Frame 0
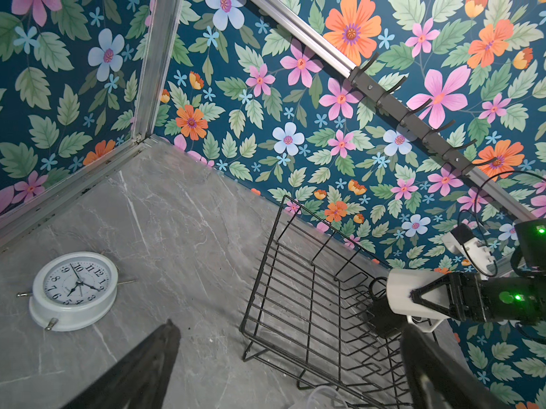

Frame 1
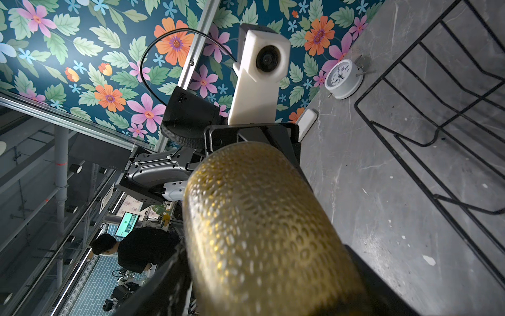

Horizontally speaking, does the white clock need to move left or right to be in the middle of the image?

Left.

